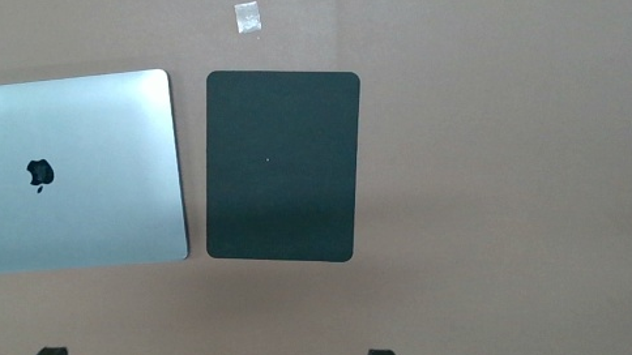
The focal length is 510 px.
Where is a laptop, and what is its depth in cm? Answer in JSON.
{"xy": [54, 174], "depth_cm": 56.2}
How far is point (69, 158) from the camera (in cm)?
55.9
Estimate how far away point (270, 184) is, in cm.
56.3
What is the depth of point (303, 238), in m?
0.569
